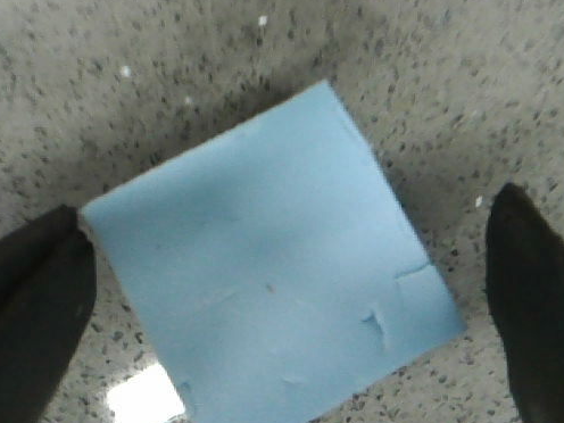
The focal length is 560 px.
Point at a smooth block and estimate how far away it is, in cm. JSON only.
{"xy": [282, 284], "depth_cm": 11.4}
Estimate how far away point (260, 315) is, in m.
0.11
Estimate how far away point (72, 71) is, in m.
0.18
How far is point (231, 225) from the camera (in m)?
0.12
